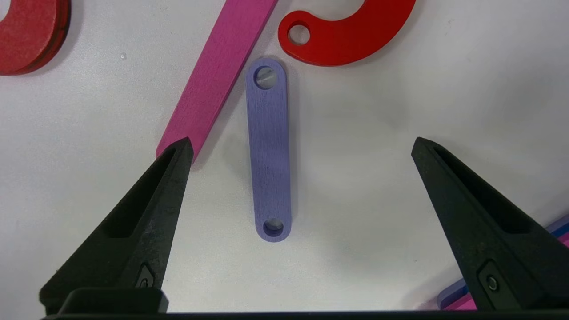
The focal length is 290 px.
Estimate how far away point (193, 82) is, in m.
0.13
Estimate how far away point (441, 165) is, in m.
0.10
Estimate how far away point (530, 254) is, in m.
0.07
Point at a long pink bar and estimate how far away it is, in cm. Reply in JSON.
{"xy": [243, 16], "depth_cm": 12.2}
